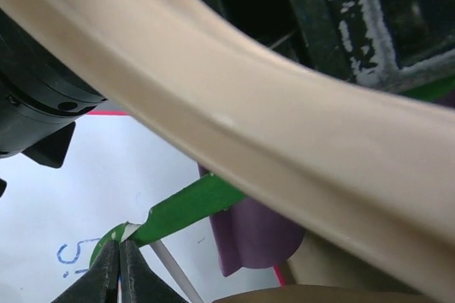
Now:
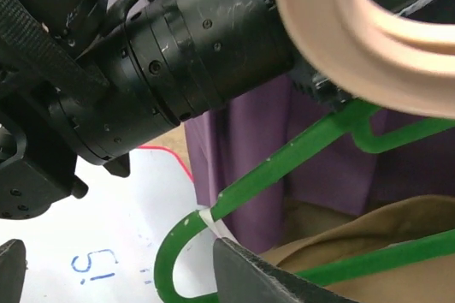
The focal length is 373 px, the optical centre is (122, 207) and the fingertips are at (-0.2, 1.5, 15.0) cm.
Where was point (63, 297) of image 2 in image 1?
[41, 290]
